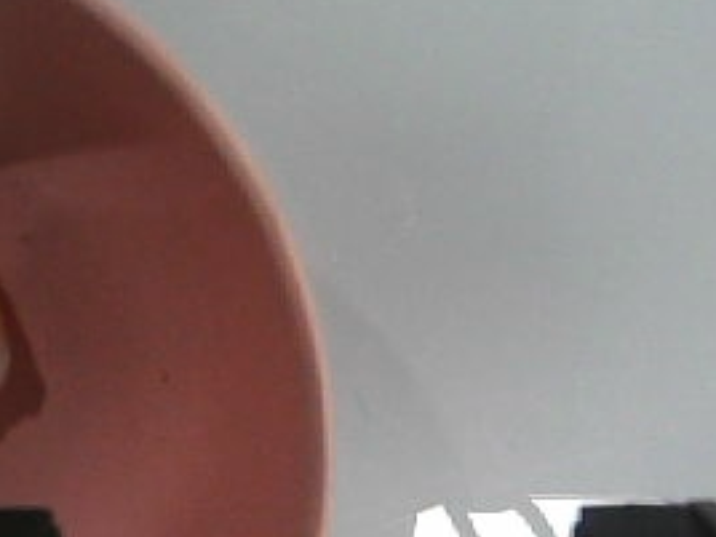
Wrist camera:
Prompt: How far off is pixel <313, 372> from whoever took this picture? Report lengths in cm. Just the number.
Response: 16.4

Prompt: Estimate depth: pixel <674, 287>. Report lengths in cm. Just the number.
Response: 22.7

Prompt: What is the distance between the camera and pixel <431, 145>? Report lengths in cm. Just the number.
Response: 22.4

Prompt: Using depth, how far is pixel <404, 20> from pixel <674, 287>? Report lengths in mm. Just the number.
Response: 64

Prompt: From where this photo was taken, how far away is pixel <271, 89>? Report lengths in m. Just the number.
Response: 0.222

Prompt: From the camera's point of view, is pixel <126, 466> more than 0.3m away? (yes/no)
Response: No.

